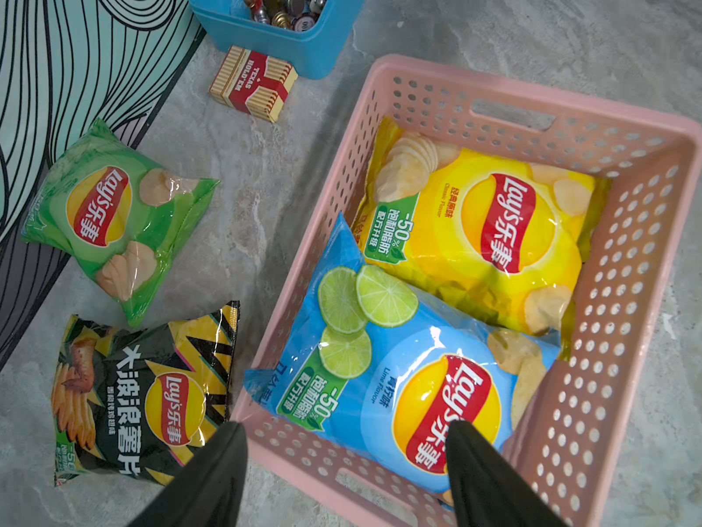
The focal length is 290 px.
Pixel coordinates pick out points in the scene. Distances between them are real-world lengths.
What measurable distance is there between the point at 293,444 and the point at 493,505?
0.699 feet

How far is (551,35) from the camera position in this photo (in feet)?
1.098

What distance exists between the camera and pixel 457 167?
0.263 meters

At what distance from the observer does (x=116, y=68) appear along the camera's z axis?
0.376 metres

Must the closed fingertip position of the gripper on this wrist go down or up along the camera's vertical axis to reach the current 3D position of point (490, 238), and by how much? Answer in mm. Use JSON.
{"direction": "up", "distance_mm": 71}

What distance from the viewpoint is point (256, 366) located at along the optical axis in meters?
0.242

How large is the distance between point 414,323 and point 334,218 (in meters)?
0.126

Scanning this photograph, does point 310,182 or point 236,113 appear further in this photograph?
point 236,113

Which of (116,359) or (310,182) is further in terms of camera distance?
(310,182)

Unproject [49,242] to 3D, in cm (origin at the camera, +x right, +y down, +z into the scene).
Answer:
(-35.1, -2.3, 33.5)

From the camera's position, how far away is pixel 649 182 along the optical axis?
9.34 inches

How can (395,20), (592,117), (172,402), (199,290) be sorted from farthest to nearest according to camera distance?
(395,20) → (199,290) → (172,402) → (592,117)

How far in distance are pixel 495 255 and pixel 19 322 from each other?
60.1 cm

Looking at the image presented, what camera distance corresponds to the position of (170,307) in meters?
0.350

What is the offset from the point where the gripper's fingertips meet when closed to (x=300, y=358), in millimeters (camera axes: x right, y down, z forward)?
(-35, 11, 115)

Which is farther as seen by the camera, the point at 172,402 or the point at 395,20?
the point at 395,20

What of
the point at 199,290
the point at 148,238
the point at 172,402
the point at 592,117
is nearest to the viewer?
the point at 592,117

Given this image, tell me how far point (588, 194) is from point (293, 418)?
11.82 inches

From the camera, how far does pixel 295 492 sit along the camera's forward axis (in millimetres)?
293

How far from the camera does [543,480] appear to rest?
23.5 cm

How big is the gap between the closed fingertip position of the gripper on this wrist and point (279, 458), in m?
0.167

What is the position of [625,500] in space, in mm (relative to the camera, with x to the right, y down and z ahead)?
(234, 189, 253)

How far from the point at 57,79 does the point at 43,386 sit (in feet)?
1.136

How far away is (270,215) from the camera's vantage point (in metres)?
0.351

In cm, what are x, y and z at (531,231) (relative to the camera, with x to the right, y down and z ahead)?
(14.5, -2.4, 24.1)

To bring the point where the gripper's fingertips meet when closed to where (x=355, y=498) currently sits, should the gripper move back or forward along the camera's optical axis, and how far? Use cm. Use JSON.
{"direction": "forward", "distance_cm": 12.1}

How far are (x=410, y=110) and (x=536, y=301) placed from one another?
0.651ft
